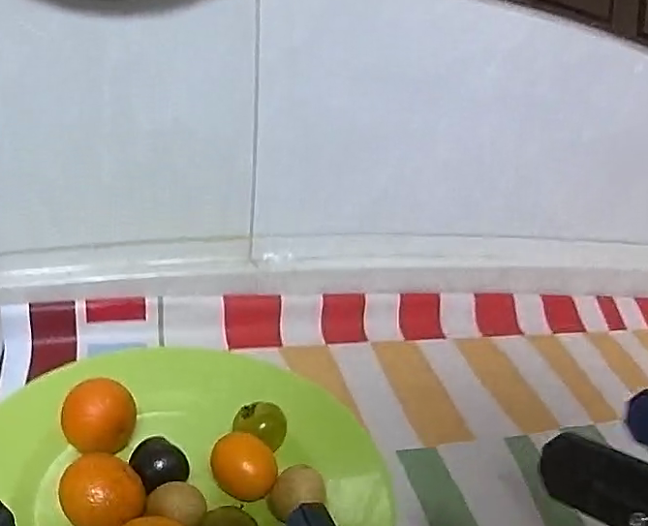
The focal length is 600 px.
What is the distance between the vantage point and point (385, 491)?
27.8 cm

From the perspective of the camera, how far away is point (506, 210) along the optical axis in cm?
48.7

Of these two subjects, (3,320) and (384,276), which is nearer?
(3,320)

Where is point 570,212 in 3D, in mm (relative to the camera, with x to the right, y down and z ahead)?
(227, -52, 511)

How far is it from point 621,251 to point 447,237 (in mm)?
215

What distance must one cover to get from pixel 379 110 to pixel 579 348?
0.836 feet

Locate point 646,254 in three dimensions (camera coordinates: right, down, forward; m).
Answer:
(0.344, -0.023, 0.562)

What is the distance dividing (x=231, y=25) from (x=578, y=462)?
1.025 ft

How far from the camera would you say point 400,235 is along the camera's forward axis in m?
0.46

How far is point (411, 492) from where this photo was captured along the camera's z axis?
1.003 feet

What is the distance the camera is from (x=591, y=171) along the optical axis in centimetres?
49.8

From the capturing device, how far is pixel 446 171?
17.75 inches

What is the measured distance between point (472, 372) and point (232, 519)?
0.23m

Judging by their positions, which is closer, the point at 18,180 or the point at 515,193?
the point at 18,180

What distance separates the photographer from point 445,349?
43.9 centimetres

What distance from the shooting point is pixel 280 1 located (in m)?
0.36

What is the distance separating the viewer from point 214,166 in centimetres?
39.2

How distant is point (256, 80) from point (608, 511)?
32.2cm

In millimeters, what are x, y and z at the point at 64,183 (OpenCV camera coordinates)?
(-166, -56, 361)

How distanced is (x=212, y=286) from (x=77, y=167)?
0.12m

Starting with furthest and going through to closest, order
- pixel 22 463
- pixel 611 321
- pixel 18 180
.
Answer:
pixel 611 321, pixel 18 180, pixel 22 463

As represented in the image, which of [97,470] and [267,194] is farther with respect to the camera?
[267,194]

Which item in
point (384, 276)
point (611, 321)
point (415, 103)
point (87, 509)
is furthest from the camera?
point (611, 321)
